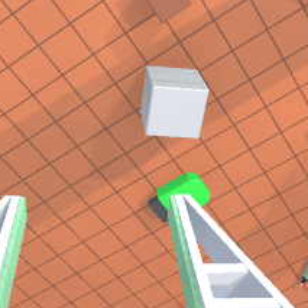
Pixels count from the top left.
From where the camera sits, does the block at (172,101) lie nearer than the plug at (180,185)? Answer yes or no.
yes

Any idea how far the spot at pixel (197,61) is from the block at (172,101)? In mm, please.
The distance of the spot at pixel (197,61) from the block at (172,101) is about 42 millimetres.

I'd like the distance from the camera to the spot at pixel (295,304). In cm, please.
In this image, the depth of the spot at pixel (295,304) is roughly 41.2 centimetres.

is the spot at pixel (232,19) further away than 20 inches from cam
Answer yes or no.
no

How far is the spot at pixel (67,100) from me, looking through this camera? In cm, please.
From the lens, the spot at pixel (67,100) is about 26.6 centimetres away.

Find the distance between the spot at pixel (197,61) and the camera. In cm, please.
Relative to the camera, the spot at pixel (197,61) sits at a depth of 26.2 centimetres.

